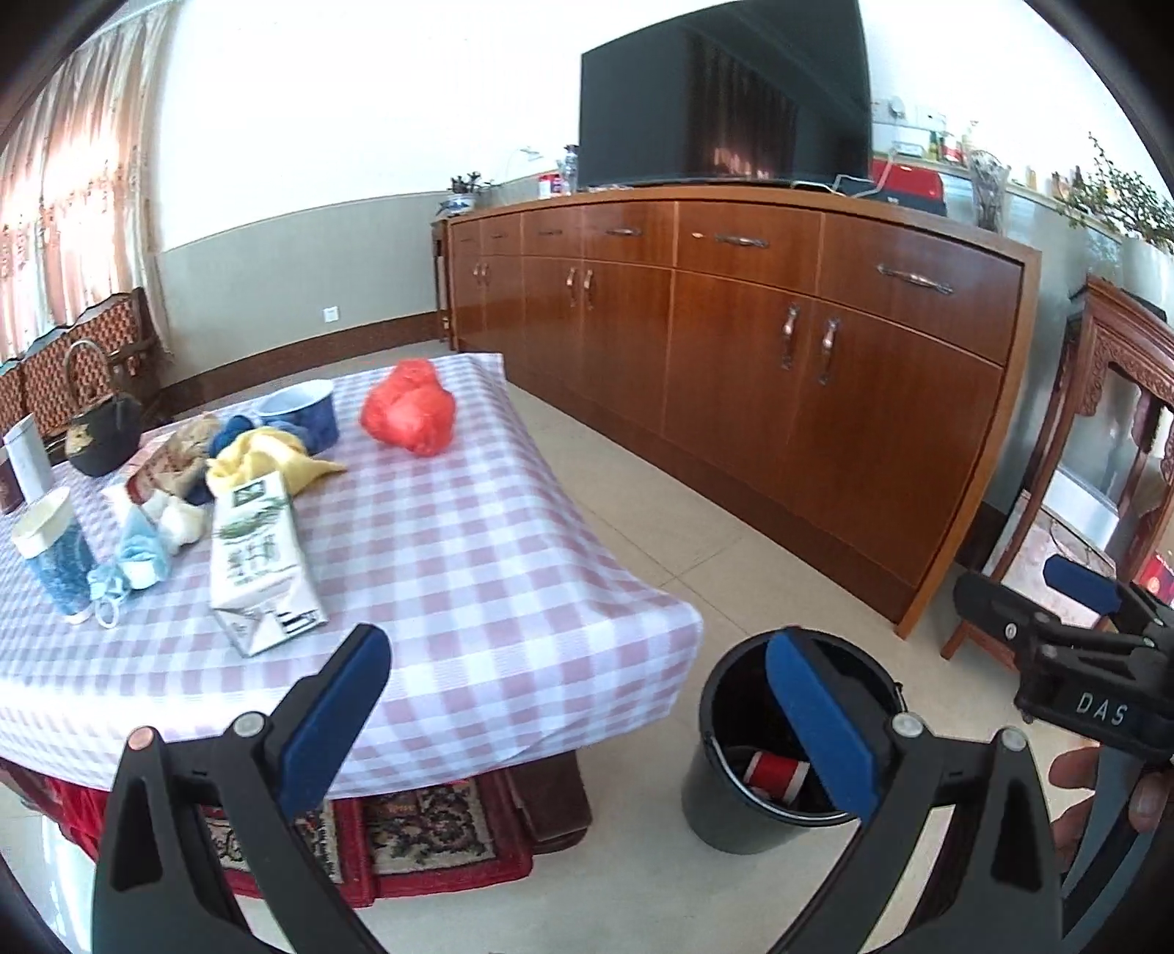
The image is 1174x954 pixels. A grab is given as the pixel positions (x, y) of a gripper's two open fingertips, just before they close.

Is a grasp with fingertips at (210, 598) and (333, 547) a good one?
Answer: Yes

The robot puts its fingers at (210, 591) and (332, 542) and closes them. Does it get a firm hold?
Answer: Yes

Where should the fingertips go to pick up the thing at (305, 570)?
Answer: [[213, 626], [333, 553]]

